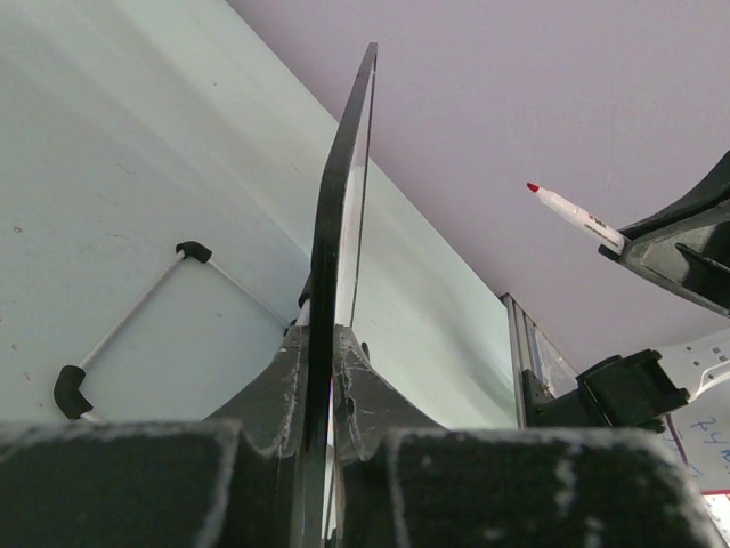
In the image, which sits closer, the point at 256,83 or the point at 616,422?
the point at 616,422

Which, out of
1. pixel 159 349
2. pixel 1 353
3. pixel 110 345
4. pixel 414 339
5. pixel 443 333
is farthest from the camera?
pixel 443 333

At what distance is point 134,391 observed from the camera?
245 mm

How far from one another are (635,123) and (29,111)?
75.8cm

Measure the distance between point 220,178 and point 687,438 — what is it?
0.656 metres

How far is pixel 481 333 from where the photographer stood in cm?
68.0

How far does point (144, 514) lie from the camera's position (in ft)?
0.098

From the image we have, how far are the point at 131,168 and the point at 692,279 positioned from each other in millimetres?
380

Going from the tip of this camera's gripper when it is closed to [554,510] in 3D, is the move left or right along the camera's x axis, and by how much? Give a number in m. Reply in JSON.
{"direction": "right", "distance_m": 0.025}

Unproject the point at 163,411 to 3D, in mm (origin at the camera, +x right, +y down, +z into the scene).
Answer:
(-107, 73, 251)

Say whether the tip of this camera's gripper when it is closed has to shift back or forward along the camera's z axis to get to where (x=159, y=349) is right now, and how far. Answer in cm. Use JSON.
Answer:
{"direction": "forward", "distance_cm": 12.4}

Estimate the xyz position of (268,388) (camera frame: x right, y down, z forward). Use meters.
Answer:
(-0.019, 0.022, 0.093)

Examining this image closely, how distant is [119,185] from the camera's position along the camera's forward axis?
325 mm

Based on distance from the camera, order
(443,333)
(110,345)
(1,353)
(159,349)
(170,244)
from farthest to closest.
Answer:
(443,333) → (170,244) → (159,349) → (110,345) → (1,353)

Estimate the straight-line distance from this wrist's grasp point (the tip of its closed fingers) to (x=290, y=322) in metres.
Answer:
0.234

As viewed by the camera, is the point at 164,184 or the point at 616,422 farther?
the point at 616,422

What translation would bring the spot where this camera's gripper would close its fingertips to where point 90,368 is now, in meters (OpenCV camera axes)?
(-0.124, 0.028, 0.086)

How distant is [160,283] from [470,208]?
0.626 m

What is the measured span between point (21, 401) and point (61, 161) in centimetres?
16.6

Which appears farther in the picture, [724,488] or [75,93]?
[724,488]

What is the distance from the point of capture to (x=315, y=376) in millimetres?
101

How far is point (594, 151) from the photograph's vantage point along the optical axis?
0.764 m

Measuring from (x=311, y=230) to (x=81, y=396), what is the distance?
302 millimetres

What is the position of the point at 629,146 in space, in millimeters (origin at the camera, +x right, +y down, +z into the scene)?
(389, -188, 752)

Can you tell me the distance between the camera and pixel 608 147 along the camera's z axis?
2.488 ft

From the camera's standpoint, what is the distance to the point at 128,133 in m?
0.366

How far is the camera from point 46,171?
284 millimetres
